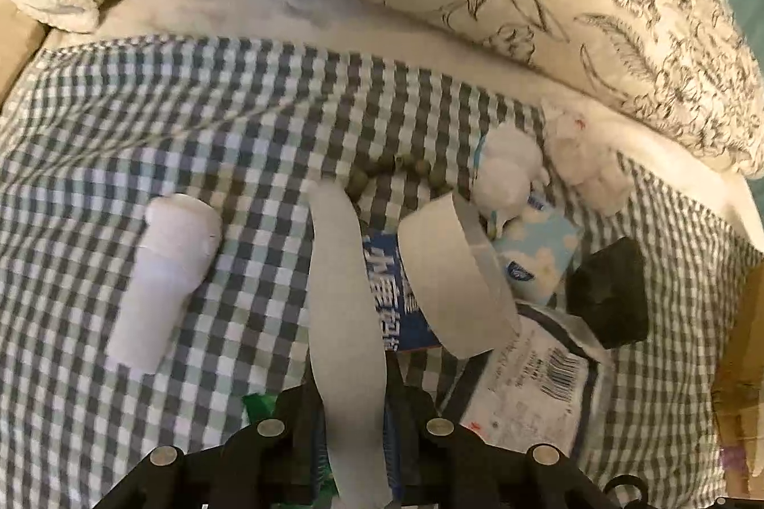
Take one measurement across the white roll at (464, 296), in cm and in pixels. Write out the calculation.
Actual size ≈ 6.6 cm
Edges: (425, 205), (487, 350)
Size in pixels = √((487 − 425)² + (350 − 205)²) = 158 px
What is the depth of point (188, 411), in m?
0.152
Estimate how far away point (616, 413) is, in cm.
17.7
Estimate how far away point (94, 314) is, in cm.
15.8
